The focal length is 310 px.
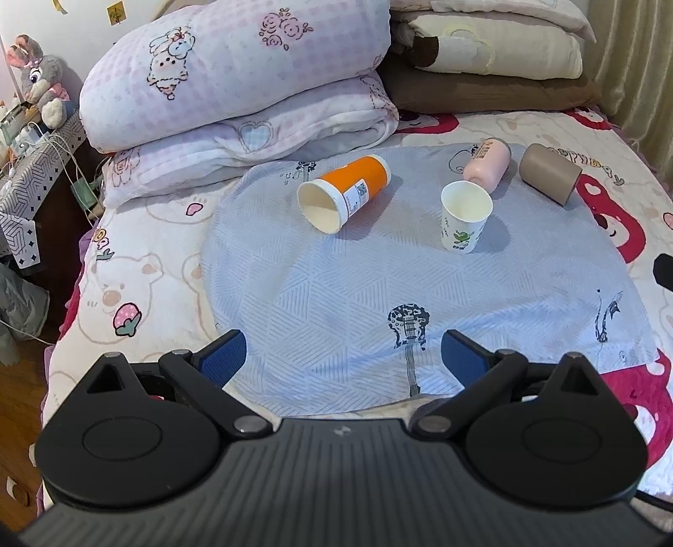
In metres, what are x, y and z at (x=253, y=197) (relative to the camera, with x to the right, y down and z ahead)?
(-0.156, -0.111, 0.542)

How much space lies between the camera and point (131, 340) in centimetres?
40.1

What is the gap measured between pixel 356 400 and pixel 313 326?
0.106 metres

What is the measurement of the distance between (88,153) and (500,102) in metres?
1.479

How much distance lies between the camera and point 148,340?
15.79 inches

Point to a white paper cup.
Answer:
(464, 216)

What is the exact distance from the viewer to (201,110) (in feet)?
1.559

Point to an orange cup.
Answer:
(345,191)

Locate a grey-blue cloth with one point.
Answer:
(378,286)

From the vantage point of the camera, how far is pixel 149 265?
49.2cm

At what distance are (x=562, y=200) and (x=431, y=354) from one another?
0.344 meters

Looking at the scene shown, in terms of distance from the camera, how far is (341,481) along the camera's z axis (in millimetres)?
45

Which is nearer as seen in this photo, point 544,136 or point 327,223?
point 327,223

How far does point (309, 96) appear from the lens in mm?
524

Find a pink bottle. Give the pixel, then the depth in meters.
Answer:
[487, 165], 0.437 meters

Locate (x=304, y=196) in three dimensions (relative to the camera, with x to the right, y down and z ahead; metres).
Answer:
(-0.052, -0.091, 0.450)

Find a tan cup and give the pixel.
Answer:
[547,172]

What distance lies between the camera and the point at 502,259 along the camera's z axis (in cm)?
39.6

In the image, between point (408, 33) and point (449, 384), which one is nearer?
point (449, 384)

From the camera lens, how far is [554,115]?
0.628m

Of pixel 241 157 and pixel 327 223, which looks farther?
pixel 241 157

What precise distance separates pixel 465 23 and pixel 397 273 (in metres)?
0.560
